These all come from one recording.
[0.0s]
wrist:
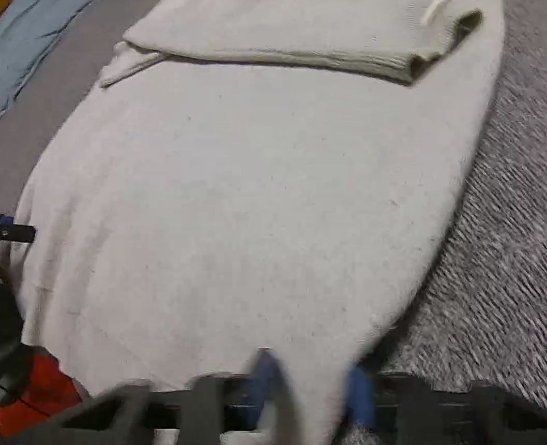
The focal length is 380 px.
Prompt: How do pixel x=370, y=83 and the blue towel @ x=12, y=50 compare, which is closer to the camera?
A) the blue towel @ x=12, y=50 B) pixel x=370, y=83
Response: B)

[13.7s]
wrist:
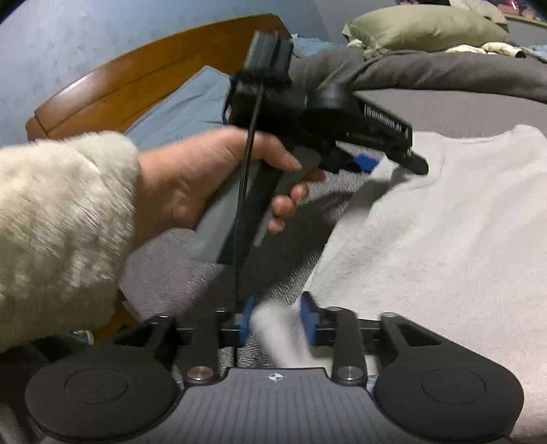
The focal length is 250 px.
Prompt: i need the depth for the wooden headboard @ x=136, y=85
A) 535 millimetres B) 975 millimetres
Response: B)

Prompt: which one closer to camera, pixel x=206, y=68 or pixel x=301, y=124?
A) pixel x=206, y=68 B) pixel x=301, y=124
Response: B)

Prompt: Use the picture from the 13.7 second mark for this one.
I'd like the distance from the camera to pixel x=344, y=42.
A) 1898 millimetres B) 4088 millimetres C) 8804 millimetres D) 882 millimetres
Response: A)

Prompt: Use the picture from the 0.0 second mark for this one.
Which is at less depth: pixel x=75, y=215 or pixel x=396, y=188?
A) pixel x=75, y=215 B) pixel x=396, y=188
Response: B)

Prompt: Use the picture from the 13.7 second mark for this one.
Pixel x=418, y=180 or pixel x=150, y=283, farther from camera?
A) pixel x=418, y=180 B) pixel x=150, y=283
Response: B)

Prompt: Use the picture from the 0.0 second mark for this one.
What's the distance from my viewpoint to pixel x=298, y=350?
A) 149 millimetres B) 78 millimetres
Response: A)

